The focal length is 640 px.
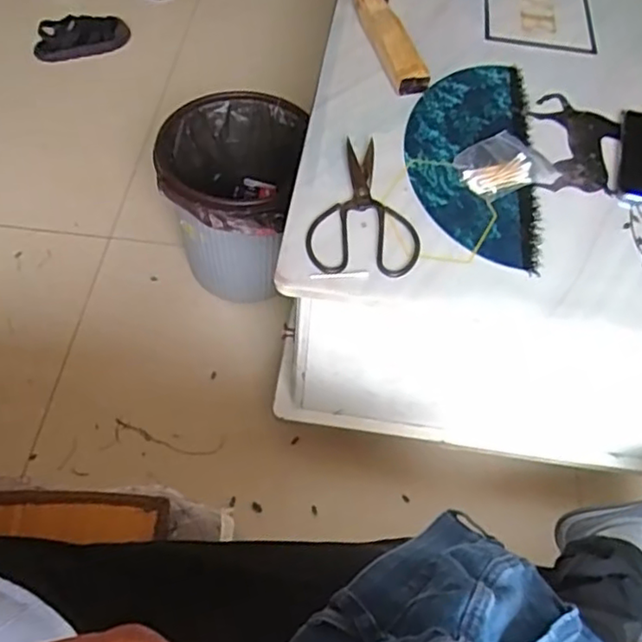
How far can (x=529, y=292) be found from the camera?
0.65 m

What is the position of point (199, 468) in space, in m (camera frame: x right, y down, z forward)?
(-0.179, 0.217, 0.948)

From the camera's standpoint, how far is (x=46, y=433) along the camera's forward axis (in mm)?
953

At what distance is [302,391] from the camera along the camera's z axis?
2.827 ft

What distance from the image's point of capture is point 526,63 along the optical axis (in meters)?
0.90

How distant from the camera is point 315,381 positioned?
830mm

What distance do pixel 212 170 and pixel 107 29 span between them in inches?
24.85

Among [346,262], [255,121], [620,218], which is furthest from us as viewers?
[255,121]

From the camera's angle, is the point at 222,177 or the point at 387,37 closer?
the point at 387,37

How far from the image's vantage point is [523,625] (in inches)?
17.88

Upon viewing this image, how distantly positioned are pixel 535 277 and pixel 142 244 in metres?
0.74

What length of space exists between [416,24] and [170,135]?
398 mm

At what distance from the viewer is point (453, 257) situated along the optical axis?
0.67 metres

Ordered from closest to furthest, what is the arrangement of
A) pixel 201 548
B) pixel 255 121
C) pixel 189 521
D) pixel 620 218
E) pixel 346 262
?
1. pixel 201 548
2. pixel 189 521
3. pixel 346 262
4. pixel 620 218
5. pixel 255 121

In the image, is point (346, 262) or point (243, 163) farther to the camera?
point (243, 163)

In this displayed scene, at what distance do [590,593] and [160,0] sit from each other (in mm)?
1597

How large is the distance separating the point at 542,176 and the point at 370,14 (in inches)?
13.89

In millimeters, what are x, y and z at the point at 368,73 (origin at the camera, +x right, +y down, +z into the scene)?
(62, -322, 839)

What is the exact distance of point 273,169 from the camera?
3.594 ft

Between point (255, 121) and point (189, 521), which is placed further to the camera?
point (255, 121)

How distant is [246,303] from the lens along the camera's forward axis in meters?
1.10

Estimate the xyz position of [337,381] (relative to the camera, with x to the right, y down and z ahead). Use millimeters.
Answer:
(20, 77, 824)

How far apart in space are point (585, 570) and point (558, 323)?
0.868 feet
